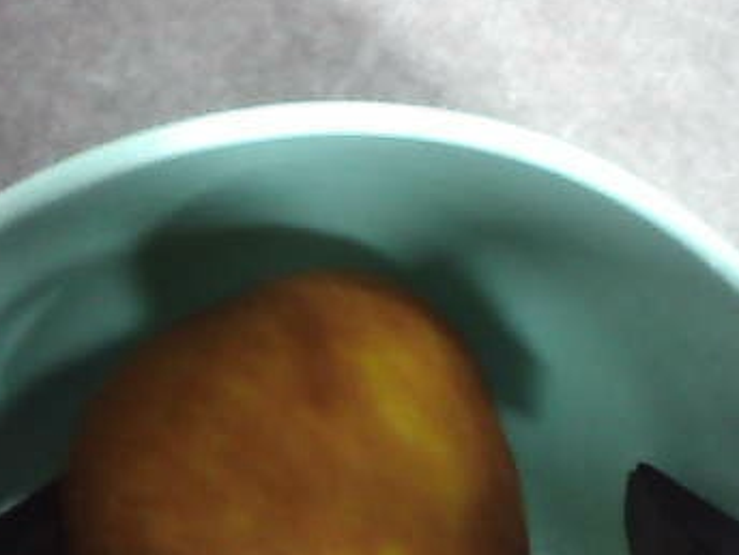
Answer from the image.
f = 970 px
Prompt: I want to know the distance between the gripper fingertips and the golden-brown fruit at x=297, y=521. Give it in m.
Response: 0.025 m from the fingertips.

